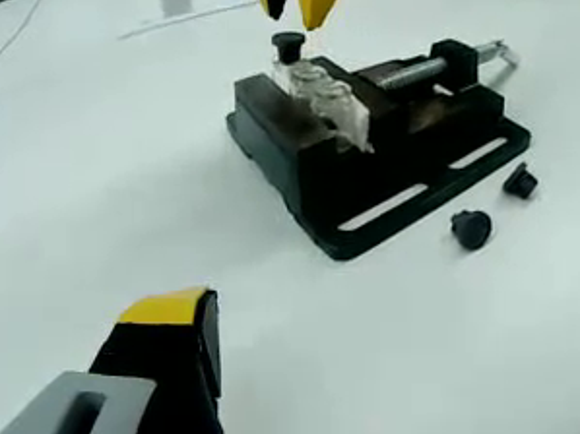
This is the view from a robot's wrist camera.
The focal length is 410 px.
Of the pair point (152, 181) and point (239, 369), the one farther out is point (152, 181).
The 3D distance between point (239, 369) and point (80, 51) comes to 0.414 metres.
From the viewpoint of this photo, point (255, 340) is 0.161 metres away.
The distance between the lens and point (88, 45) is 0.421 metres.
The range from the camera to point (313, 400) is 0.141 metres.
